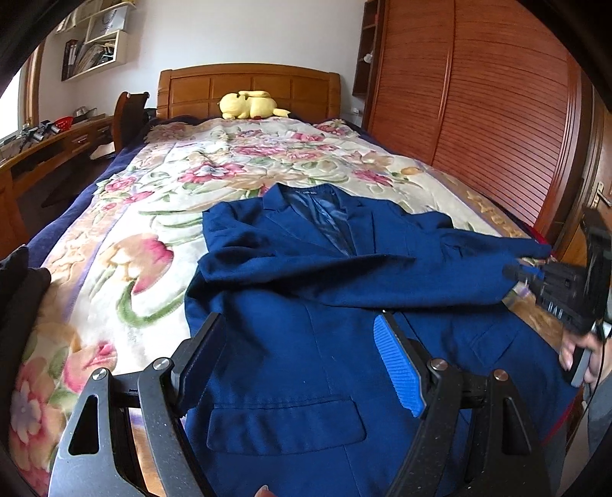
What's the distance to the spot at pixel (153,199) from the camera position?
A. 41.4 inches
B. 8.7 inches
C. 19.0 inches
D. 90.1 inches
C. 19.0 inches
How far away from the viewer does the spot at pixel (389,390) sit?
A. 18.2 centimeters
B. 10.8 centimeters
A. 18.2 centimeters
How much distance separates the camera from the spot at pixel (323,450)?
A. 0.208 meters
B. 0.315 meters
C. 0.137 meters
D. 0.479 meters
C. 0.137 meters
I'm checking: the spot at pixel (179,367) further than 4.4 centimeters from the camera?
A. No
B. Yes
B. Yes
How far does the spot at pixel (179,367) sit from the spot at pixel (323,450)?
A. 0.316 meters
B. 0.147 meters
B. 0.147 meters
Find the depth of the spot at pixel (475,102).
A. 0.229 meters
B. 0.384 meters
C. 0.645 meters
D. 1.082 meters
C. 0.645 meters
